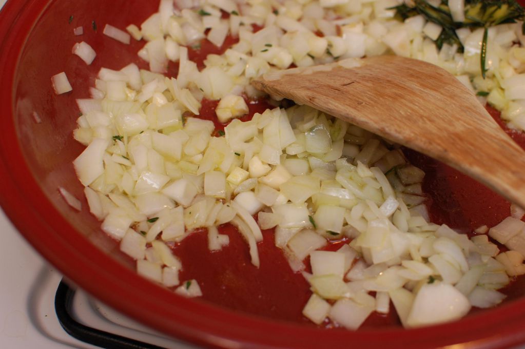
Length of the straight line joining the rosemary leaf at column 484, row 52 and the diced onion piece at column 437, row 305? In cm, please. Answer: 13.8
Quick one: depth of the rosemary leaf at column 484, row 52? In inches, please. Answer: 12.1
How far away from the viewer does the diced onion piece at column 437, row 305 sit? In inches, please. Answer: 8.6
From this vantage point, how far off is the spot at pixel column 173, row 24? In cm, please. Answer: 31.0
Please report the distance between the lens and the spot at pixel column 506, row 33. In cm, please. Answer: 31.2
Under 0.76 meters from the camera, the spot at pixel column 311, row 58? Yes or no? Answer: Yes
